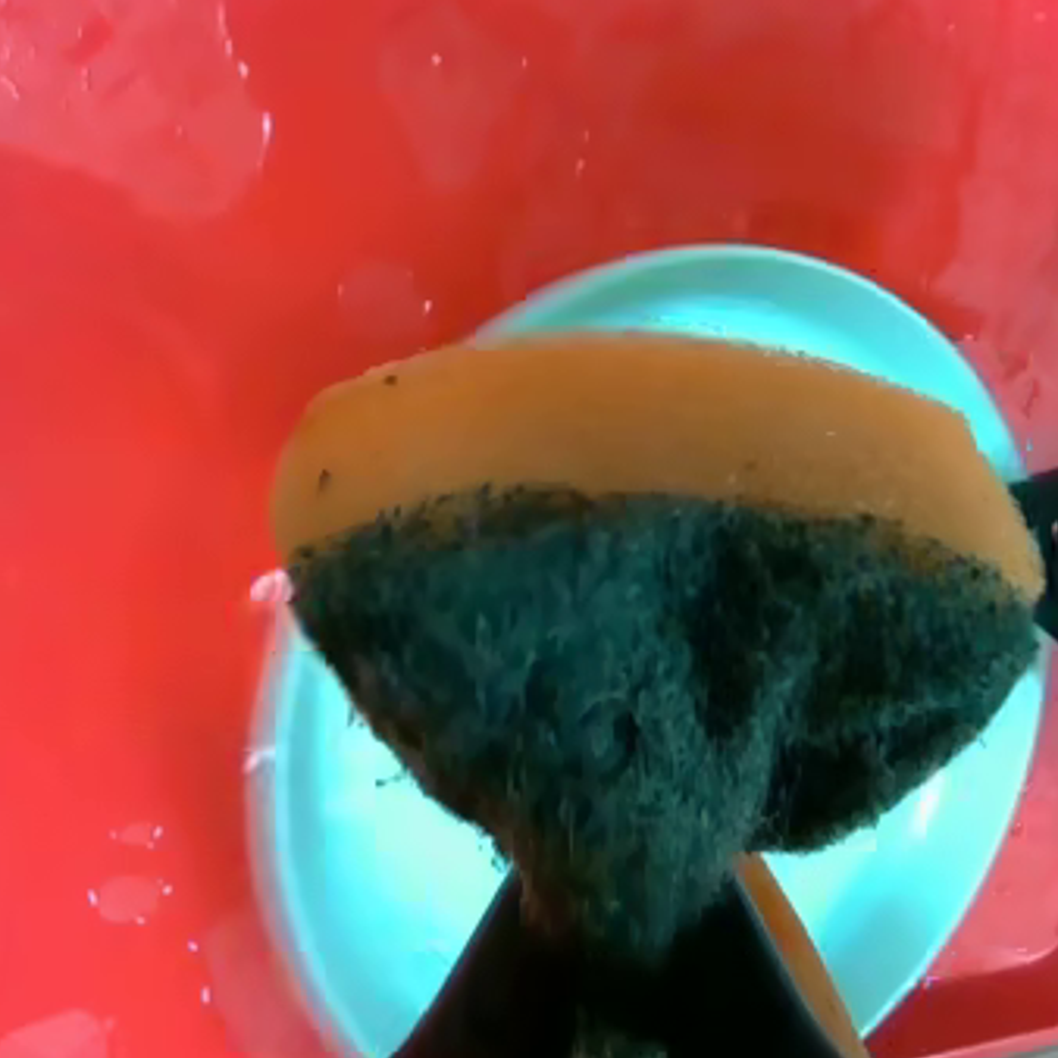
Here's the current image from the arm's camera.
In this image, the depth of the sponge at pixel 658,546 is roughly 7.0 cm.
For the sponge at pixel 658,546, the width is 5.0 cm.
